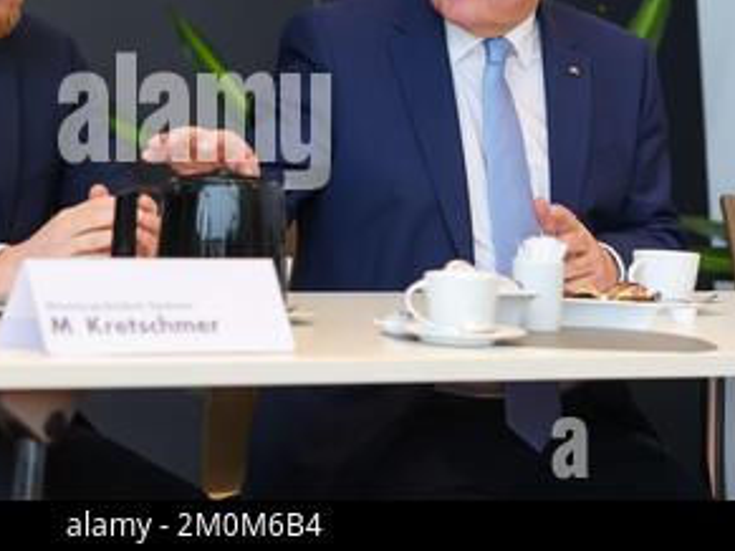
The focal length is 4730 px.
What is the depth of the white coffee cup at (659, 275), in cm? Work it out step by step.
Endpoints: (628, 274), (698, 274)
Actual span: about 6.0 cm
Span in pixels = 698 - 628 = 70 px
Distance = focal length * actual span / span in pixels = 4730 * 6.0 / 70 = 405.4 cm
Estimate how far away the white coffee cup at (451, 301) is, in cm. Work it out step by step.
Endpoints: (404, 295), (499, 295)
Actual span: about 7.6 cm
Span in pixels = 499 - 404 = 95 px
Distance = focal length * actual span / span in pixels = 4730 * 7.6 / 95 = 378.4 cm
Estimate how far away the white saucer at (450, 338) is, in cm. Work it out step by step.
Endpoints: (375, 322), (518, 340)
Actual span: about 11.4 cm
Span in pixels = sqrt((518 - 375)^2 + (340 - 322)^2) = 144 px
Distance = focal length * actual span / span in pixels = 4730 * 11.4 / 144 = 374.5 cm
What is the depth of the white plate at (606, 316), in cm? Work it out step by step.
Endpoints: (562, 312), (658, 316)
Actual span: about 7.9 cm
Span in pixels = sqrt((658 - 562)^2 + (316 - 312)^2) = 96 px
Distance = focal length * actual span / span in pixels = 4730 * 7.9 / 96 = 389.2 cm
